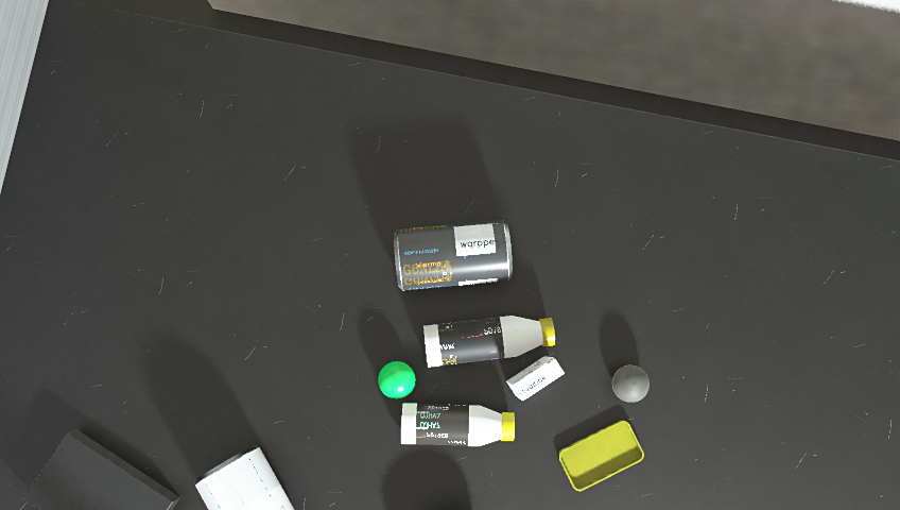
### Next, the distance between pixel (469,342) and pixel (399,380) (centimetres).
8.4

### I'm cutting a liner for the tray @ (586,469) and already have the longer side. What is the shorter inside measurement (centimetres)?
4.4

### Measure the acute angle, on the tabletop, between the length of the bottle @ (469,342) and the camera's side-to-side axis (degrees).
7

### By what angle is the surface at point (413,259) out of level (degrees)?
8

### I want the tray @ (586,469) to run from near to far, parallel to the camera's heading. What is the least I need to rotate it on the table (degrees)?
60

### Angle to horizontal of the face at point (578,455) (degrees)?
0

